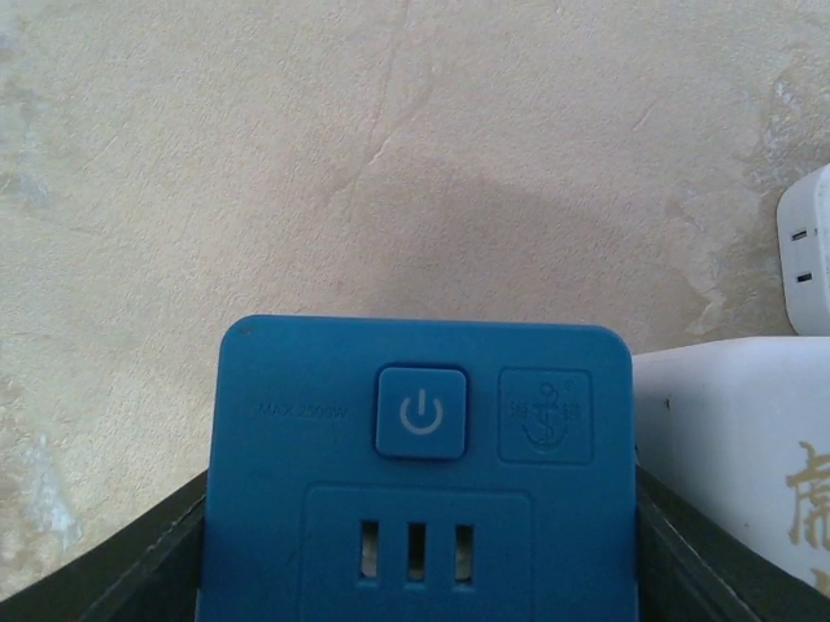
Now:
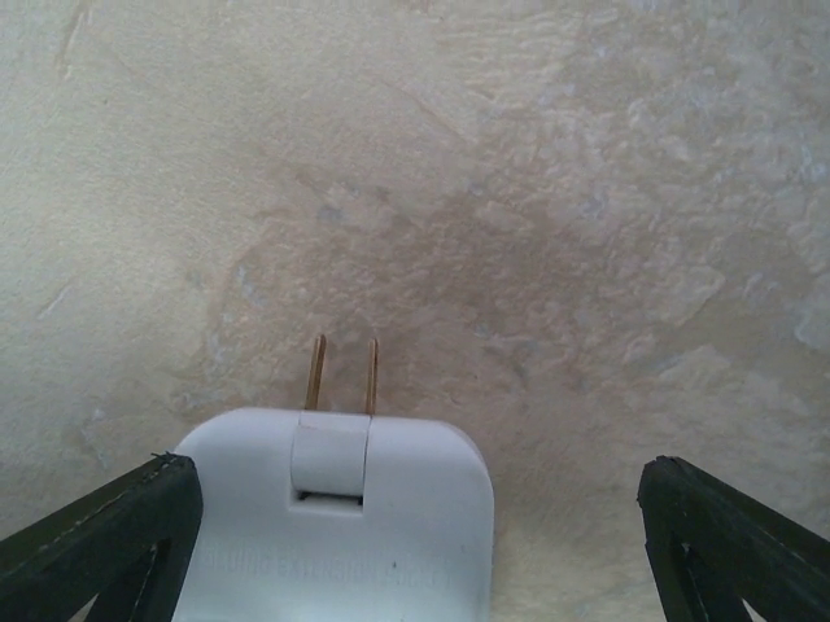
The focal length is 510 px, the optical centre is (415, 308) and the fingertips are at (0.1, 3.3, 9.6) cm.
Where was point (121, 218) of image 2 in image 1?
[683, 58]
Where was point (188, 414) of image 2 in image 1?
[758, 186]
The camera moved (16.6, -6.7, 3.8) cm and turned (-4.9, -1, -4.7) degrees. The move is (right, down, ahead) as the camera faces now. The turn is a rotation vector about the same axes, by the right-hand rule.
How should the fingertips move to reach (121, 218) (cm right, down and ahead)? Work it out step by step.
In image 1: (683, 58)
Lens distortion: small
Corrected for the turn = (683, 58) rotated by (4.9, 1, 4.7) degrees = (730, 24)
Parallax in x = 730 - 121 = 609 px
Pixels from centre = 730 - 415 = 315 px
Depth = (focal length × move right - pixels from centre × move ahead) / parallax = (510 × 16.6 - 315 × 3.8) / 609 = (8466 - 1197) / 609 = 7269 / 609 = 11.9 cm
Right of the camera = (x - centre x) × depth / focal length = (121 - 415) × 11.9 / 510 = -6.9 cm
Down from the camera = (y - centre y) × depth / focal length = (218 - 308) × 11.9 / 510 = -2.1 cm
From the fingertips = (right, down, depth) - fingertips = (-6.9, -2.1, 11.9) - (0.1, 3.3, 9.6) = (-7.0, -5.4, 2.3) cm
Between the fingers? no
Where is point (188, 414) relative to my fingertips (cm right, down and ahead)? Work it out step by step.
In image 1: (758, 186)
Lens distortion: small
Corrected for the turn = (758, 186) rotated by (4.9, 1, 4.7) degrees = (790, 167)
Parallax in x = 790 - 188 = 602 px
Pixels from centre = 790 - 415 = 375 px
Depth = (focal length × move right - pixels from centre × move ahead) / parallax = (510 × 16.6 - 375 × 3.8) / 602 = (8466 - 1425) / 602 = 7041 / 602 = 11.7 cm
Right of the camera = (x - centre x) × depth / focal length = (188 - 415) × 11.7 / 510 = -5.2 cm
Down from the camera = (y - centre y) × depth / focal length = (414 - 308) × 11.7 / 510 = 2.4 cm
From the fingertips = (right, down, depth) - fingertips = (-5.2, 2.4, 11.7) - (0.1, 3.3, 9.6) = (-5.3, -0.9, 2.1) cm
Between the fingers? no
